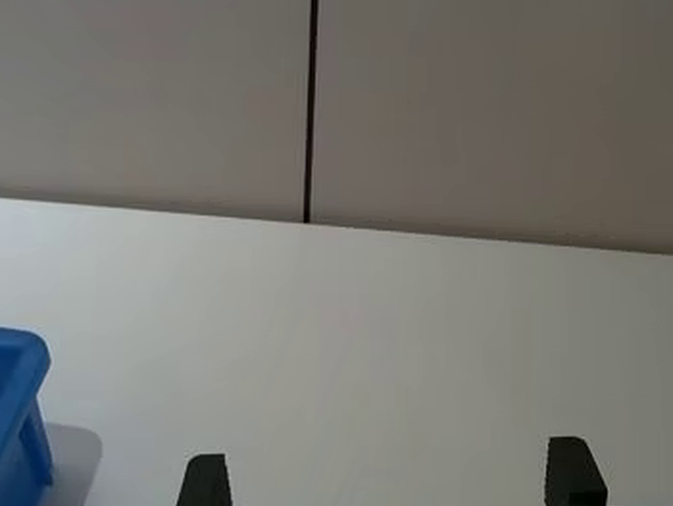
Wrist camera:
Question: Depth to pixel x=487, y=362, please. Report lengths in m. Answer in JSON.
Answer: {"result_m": 0.416}

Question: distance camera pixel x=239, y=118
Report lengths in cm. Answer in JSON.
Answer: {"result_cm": 47.3}

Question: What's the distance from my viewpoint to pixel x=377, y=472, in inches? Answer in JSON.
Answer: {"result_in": 14.1}

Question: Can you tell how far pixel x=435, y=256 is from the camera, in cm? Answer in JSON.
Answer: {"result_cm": 48.5}

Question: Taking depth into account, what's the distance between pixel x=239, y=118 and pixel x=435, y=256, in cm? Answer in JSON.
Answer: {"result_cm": 15.1}

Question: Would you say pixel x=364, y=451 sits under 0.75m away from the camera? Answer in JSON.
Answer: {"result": true}

